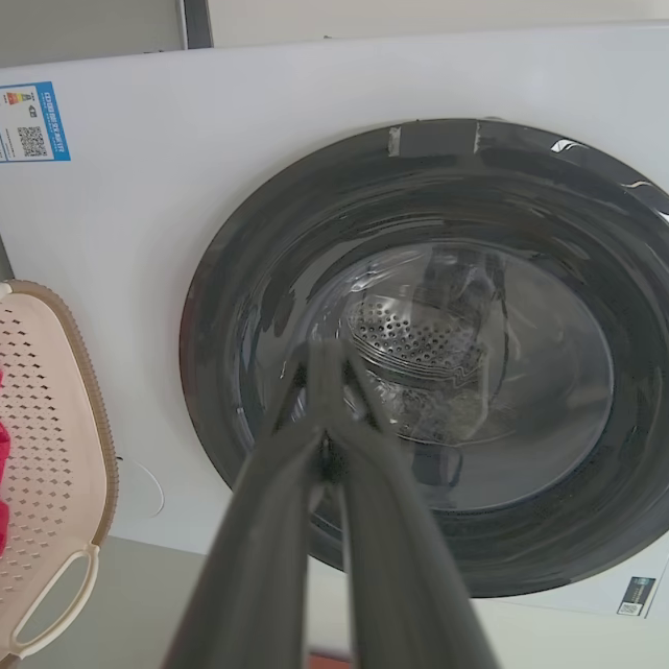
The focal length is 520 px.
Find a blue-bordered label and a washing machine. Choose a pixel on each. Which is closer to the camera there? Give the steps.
Blue-bordered label: at (9, 114), depth: about 44.7 cm
Washing machine: at (603, 218), depth: about 36.4 cm
Compare the depths: 36.4 < 44.7
Closer to the camera: washing machine
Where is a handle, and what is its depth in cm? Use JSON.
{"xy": [78, 604], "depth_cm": 45.5}
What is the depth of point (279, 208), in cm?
41.5
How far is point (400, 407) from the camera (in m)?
0.529
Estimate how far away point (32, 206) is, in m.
0.486
